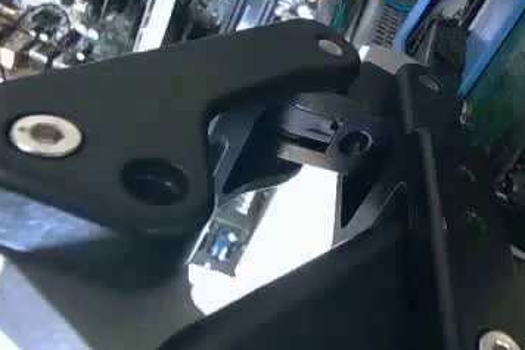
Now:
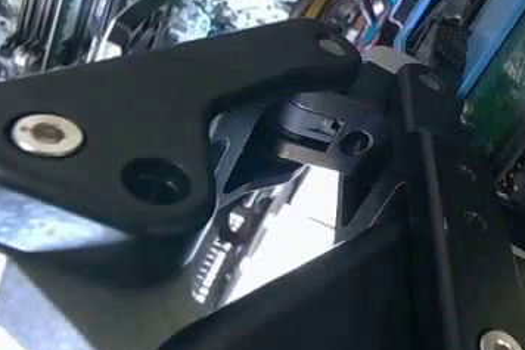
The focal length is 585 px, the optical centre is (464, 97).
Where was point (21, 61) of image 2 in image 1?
[81, 7]
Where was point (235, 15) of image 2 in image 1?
out of view
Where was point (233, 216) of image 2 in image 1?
hidden
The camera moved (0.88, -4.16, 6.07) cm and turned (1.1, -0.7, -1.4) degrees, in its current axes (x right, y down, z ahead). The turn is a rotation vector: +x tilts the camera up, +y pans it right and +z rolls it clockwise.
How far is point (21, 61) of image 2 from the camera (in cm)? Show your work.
Match in image 1: (81, 7)
Lens distortion: too large to triangulate
Depth by eye ≈ 37.4 cm
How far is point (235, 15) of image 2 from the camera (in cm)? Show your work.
Match in image 1: out of view, so can't triangulate
Depth by eye ≈ 37.5 cm
